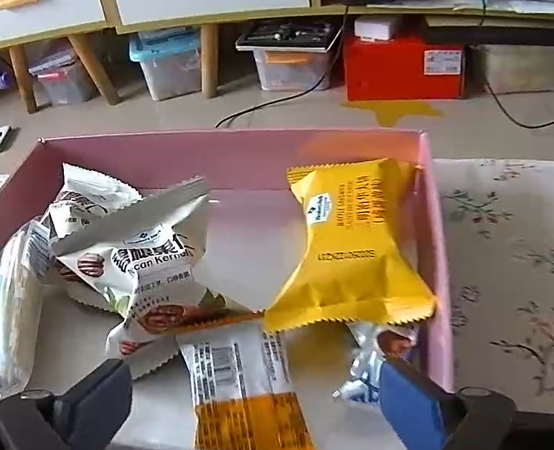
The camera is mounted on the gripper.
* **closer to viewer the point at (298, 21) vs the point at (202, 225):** the point at (202, 225)
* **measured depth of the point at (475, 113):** 938 mm
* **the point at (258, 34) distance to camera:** 973 mm
